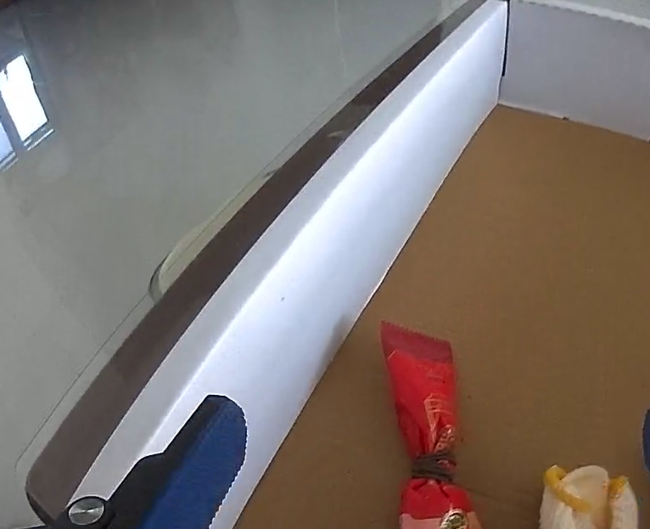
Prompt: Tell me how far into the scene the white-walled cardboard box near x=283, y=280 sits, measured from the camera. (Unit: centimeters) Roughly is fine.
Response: Roughly 21 centimeters.

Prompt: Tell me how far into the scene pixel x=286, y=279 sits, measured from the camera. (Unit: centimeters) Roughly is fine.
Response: Roughly 21 centimeters.

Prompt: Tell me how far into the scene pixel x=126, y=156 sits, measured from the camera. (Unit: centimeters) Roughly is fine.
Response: Roughly 136 centimeters.

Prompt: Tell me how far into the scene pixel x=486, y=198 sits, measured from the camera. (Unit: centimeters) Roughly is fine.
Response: Roughly 33 centimeters.

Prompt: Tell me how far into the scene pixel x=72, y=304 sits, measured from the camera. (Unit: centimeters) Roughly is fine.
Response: Roughly 101 centimeters.

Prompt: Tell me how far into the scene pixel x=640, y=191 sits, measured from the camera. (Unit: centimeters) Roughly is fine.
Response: Roughly 31 centimeters.

